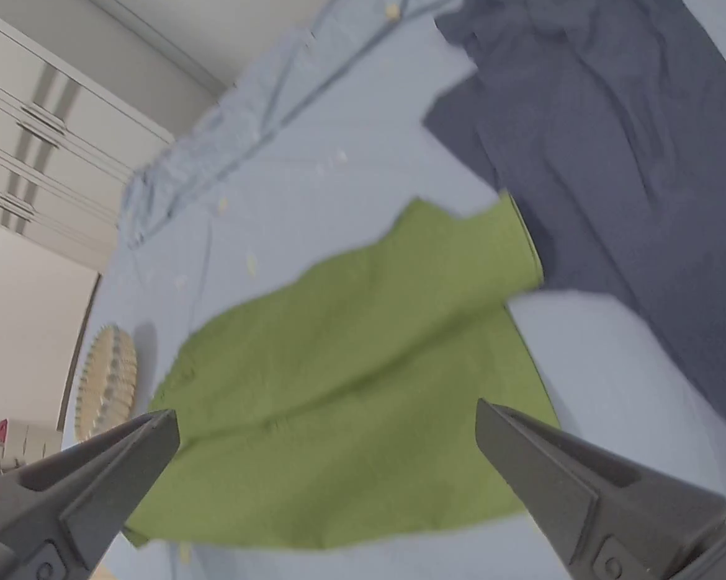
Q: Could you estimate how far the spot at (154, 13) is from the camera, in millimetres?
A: 969
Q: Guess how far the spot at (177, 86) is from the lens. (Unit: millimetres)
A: 1198
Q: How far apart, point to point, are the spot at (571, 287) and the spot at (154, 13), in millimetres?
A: 1860
